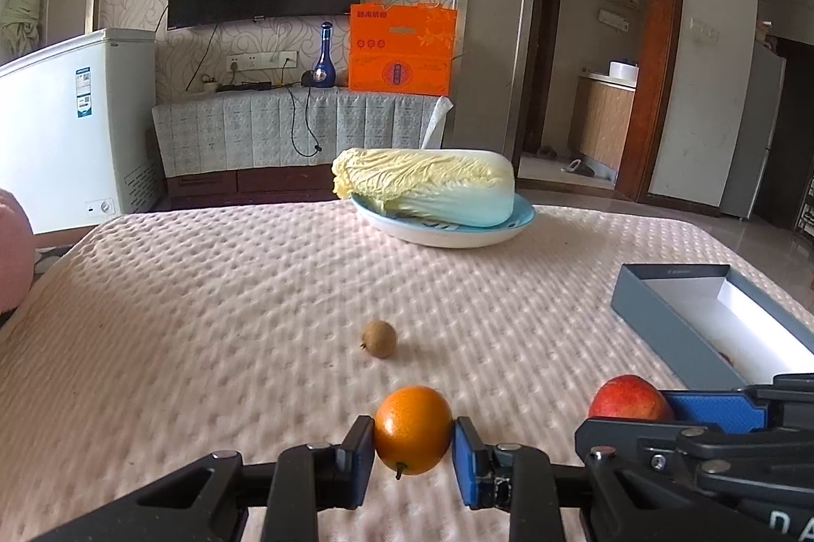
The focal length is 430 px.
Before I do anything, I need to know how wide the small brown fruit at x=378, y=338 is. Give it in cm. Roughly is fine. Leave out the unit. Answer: 2
